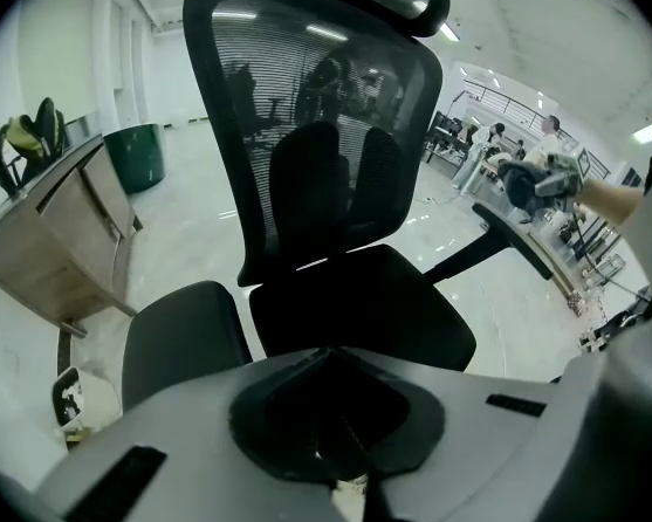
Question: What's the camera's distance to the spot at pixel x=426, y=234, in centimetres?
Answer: 157.0 centimetres

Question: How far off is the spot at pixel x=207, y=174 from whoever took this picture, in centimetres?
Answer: 161.3 centimetres

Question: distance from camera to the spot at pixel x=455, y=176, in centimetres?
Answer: 292.6 centimetres

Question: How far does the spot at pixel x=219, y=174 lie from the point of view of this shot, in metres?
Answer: 1.637 metres

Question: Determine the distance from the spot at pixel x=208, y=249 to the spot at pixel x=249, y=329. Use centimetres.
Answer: 60.6 centimetres

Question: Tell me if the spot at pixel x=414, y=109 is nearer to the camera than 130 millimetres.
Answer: No

